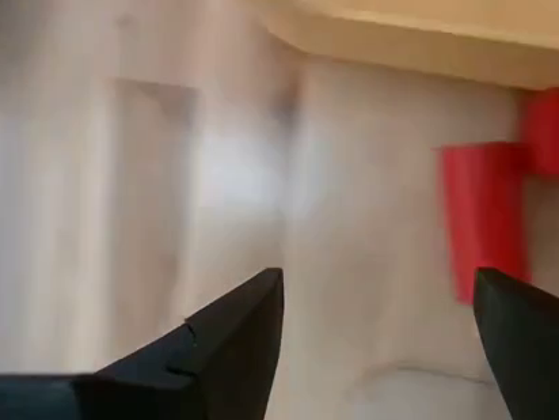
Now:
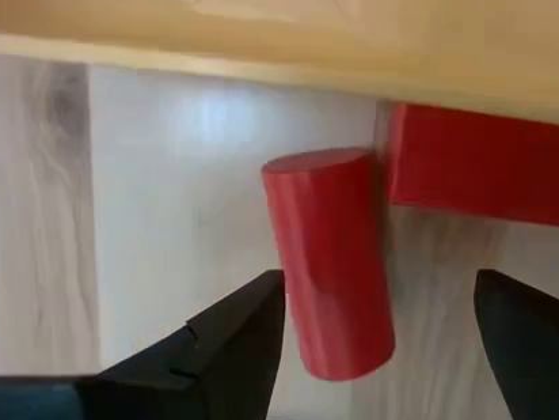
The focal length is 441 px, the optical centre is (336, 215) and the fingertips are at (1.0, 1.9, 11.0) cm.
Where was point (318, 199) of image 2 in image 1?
[483, 176]
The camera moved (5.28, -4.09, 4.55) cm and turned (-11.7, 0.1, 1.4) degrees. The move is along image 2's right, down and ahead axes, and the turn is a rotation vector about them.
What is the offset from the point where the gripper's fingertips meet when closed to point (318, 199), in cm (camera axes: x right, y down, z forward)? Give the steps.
In image 1: (483, 176)
Lens distortion: small
Without the rotation = (483, 176) rotated by (11.7, -0.1, -1.4) degrees = (486, 78)
Parallax in x = 486 - 318 = 168 px
Pixels from centre = 486 - 336 = 150 px
Depth = (focal length * move right - pixels from centre * move ahead) / parallax = (441 * 5.28 - 150 * 4.55) / 168 = (2328.48 - 682.5) / 168 = 1645.98 / 168 = 9.8 cm
Right of the camera = (x - centre x) * depth / focal length = (318 - 336) * 9.8 / 441 = -0.4 cm
Down from the camera = (y - centre y) * depth / focal length = (199 - 215) * 9.8 / 441 = -0.4 cm
From the fingertips = (right, down, depth) - fingertips = (-0.4, -0.4, 9.8) - (1.0, 1.9, 11.0) = (-1.4, -2.3, -1.2) cm
Between the fingers? no
